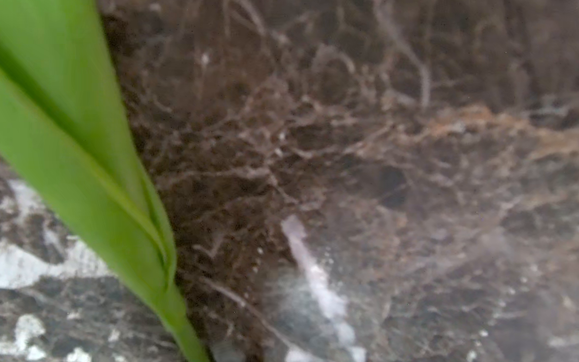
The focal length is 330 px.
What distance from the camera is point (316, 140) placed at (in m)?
0.065

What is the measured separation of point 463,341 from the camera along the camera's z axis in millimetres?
91

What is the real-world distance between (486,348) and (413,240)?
3.9 cm

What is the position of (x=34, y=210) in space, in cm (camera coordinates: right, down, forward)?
(-5.3, 0.6, 5.9)

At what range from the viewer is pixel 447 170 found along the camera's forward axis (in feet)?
0.236

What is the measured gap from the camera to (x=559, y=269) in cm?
8.6

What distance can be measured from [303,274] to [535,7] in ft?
0.194

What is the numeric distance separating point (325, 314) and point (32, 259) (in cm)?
6.9

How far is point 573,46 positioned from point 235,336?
83mm

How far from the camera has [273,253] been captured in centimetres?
7.2

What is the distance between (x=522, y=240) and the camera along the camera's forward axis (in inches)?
3.21

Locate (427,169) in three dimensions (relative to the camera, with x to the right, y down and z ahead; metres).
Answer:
(0.026, -0.002, 0.071)

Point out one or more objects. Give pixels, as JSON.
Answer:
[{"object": "loose flower", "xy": [47, 116]}]

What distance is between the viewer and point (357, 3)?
0.057 meters

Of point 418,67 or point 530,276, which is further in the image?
point 530,276

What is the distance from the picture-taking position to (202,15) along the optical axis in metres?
0.053
